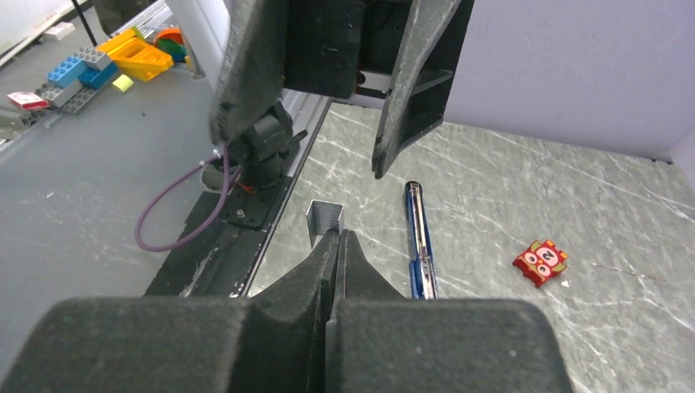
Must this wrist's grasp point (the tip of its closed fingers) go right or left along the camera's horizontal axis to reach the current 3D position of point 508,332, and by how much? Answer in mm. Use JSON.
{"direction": "right", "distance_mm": 19}

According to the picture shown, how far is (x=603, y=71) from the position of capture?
636mm

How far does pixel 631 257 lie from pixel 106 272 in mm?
769

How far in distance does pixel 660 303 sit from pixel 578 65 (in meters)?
0.413

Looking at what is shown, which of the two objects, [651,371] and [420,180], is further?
[420,180]

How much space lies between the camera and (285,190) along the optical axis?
0.587m

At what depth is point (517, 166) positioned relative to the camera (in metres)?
0.664

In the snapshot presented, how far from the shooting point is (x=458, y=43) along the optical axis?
16.5 centimetres

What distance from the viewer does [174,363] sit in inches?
1.17

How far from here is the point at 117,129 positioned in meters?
0.659

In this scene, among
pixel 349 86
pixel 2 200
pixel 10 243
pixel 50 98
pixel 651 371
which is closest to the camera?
pixel 349 86

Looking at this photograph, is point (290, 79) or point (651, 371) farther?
point (651, 371)

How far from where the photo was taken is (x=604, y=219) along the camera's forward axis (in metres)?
0.593

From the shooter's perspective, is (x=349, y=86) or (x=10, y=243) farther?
(x=10, y=243)

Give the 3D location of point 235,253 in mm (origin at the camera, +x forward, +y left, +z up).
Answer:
(509, 169, -84)

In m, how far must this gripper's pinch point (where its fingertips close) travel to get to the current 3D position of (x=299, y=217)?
0.419

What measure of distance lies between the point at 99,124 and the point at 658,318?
967mm

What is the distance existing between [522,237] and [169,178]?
0.582 meters

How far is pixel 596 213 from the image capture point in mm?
600

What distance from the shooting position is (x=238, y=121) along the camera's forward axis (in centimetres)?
14.2

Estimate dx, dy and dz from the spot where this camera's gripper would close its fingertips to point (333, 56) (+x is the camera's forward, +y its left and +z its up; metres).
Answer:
(0.034, 0.005, 0.090)

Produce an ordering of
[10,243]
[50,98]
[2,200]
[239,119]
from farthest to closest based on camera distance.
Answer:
1. [50,98]
2. [2,200]
3. [10,243]
4. [239,119]

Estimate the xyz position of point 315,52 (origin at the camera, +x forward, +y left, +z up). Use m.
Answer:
(0.185, 0.020, 0.074)

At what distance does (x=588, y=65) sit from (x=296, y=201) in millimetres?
572

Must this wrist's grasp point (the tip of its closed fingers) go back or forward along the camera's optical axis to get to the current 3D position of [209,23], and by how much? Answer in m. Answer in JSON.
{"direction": "forward", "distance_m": 0.257}

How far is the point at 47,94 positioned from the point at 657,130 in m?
1.182

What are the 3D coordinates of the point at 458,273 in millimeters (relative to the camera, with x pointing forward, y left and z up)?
(512, -151, -113)
